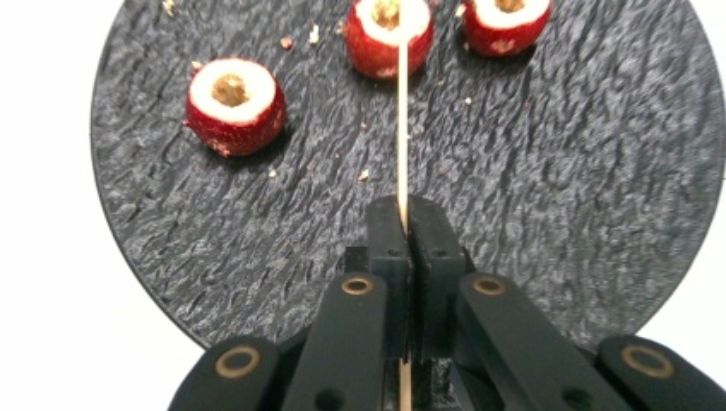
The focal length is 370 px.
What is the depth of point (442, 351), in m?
0.080
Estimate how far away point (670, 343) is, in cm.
12.2
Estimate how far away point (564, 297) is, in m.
0.109
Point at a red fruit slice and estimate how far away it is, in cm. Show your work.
Pixel: (235, 98)
Opposite edges: (187, 107), (285, 107)
Size in the image = 285 - 187 = 98 px
True size ≈ 3.0 cm
Distance = focal length × true size / size in the image = 370 × 3.0 / 98 = 11.3 cm
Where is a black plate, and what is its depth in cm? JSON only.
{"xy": [567, 166], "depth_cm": 12.5}
